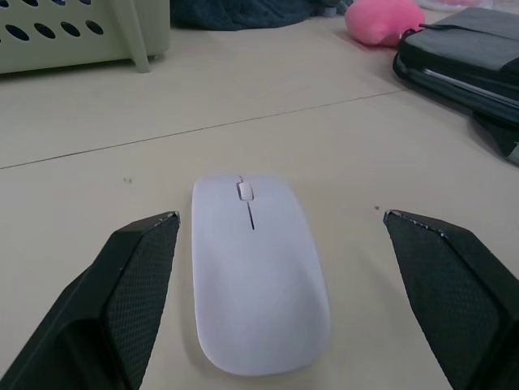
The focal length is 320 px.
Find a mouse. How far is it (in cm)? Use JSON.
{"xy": [262, 306], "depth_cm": 13.2}
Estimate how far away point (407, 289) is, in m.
0.090
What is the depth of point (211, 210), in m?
0.169
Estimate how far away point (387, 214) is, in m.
0.105
